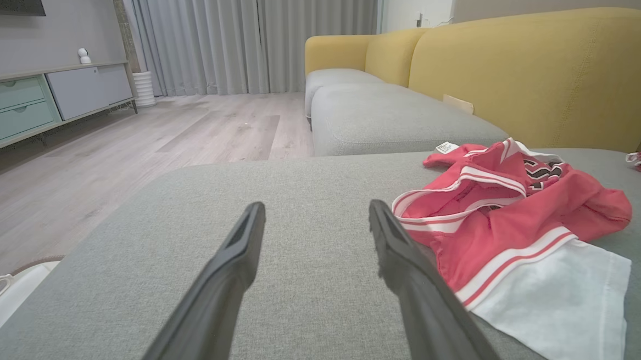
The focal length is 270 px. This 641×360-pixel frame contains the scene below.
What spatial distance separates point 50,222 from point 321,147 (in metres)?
1.109

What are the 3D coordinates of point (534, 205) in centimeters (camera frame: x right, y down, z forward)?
(21.9, 2.6, 27.1)

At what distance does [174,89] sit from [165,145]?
2.403m

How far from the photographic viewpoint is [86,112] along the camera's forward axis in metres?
2.008

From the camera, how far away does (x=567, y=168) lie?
325mm

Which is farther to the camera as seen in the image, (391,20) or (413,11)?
(391,20)

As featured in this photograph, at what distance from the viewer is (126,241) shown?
31.6cm

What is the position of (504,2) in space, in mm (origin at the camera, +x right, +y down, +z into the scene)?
(896, -867, 1289)

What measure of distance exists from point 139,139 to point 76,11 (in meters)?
1.658

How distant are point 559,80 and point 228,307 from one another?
37.17 inches

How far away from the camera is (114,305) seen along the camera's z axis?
0.234m

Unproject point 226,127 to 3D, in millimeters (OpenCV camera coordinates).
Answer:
(-764, -432, 2178)

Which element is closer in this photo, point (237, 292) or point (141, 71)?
point (237, 292)

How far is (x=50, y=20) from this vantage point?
2079 mm

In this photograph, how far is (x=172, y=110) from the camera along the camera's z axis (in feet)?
9.221

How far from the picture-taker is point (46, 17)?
2045 millimetres

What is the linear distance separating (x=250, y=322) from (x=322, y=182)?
0.237 metres

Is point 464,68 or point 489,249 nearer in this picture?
point 489,249

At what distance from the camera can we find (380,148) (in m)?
0.744

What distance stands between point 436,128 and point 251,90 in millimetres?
3461

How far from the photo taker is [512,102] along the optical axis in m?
0.849

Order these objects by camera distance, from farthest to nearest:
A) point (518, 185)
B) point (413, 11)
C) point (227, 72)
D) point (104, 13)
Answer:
point (227, 72) → point (104, 13) → point (413, 11) → point (518, 185)

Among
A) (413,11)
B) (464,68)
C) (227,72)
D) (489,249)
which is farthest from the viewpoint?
(227,72)
